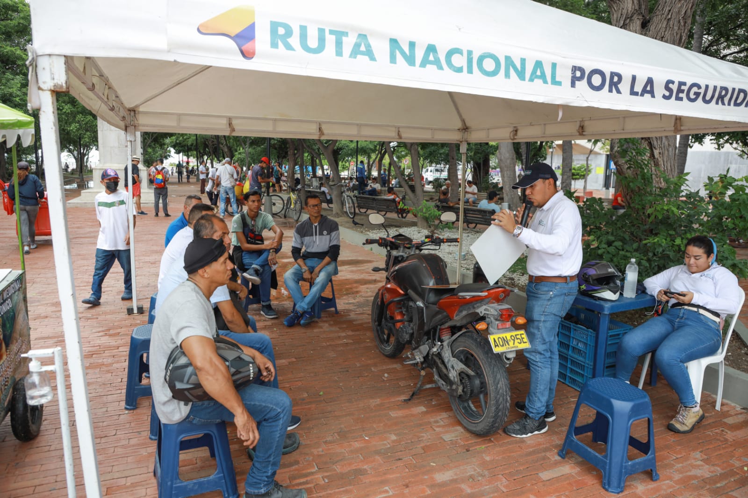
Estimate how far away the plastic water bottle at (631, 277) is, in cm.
420.3
